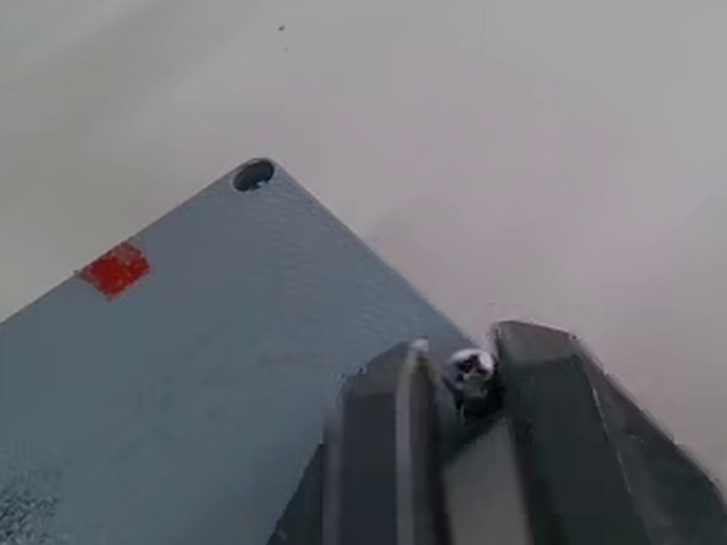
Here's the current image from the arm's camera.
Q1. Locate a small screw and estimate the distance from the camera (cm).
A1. (468, 383), 10.6 centimeters

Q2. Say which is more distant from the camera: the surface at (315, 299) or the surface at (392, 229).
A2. surface at (392, 229)

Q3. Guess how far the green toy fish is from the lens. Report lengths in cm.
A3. No green toy fish in this image

